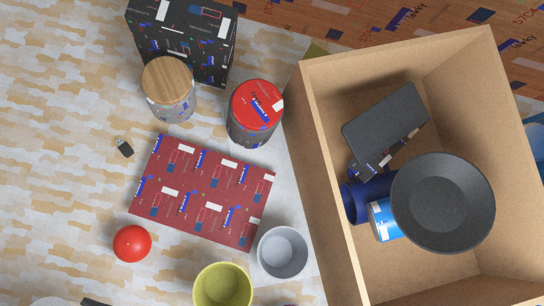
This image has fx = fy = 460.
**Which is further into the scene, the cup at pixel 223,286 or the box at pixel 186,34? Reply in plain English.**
The cup.

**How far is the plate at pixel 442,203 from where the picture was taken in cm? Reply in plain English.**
Approximately 68.4 centimetres.

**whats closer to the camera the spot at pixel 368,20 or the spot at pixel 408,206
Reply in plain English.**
The closer one is the spot at pixel 408,206.

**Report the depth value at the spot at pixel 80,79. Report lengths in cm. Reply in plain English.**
About 81.4 centimetres.

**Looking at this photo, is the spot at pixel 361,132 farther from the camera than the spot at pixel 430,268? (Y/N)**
N.

